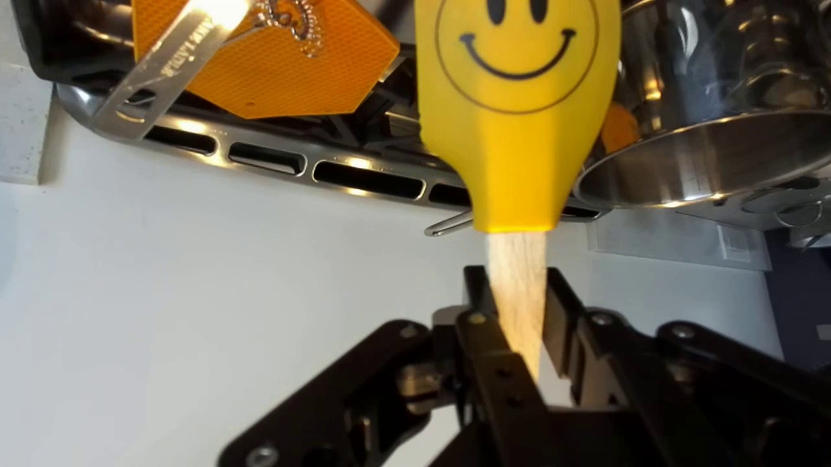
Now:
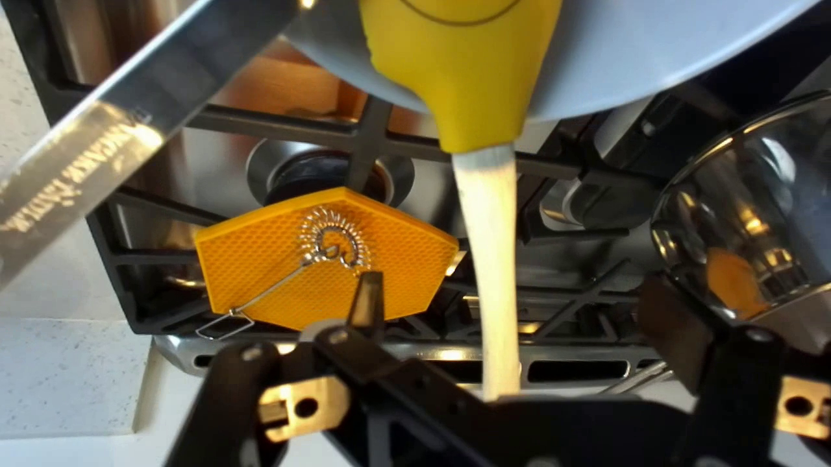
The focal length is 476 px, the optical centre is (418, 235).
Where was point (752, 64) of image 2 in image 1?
out of view
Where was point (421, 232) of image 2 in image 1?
[368, 24]
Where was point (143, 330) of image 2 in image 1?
[50, 76]
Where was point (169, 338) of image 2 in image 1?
[76, 91]
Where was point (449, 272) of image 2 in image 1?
[384, 77]
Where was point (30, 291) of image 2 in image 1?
out of view
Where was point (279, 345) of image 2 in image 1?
[200, 121]
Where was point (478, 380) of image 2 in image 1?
[385, 189]
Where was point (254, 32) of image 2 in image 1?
out of view
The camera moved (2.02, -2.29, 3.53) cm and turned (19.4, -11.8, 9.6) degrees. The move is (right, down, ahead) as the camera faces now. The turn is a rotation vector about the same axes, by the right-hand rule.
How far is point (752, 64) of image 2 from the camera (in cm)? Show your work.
Match in image 1: out of view, so can't triangulate
Depth ≈ 25.3 cm
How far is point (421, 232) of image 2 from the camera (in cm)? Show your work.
Match in image 1: (368, 24)
Lens distortion: small
With the camera's turn undone = (368, 24) rotated by (-19.4, 11.8, -9.6) degrees = (448, 200)
Parallax in y = 200 - 232 = -32 px
Pixels from centre = 200 - 235 = -35 px
Depth = (focal length * move down - pixels from centre * move ahead) / parallax = (476 * (-2.29) - (-35) * 3.53) / (-32) = (-1090.04 - (-123.55)) / (-32) = -966.49 / (-32) = 30.2 cm
